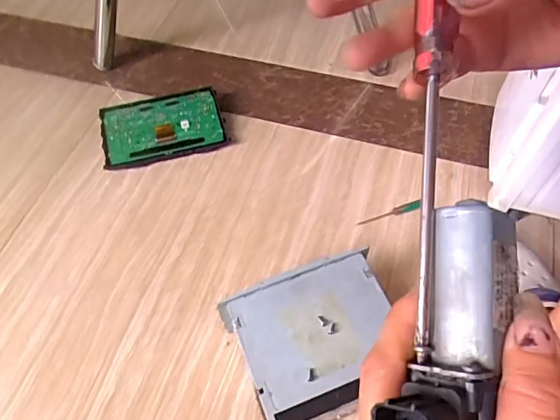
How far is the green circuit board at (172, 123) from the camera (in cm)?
75.5
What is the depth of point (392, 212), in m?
0.703
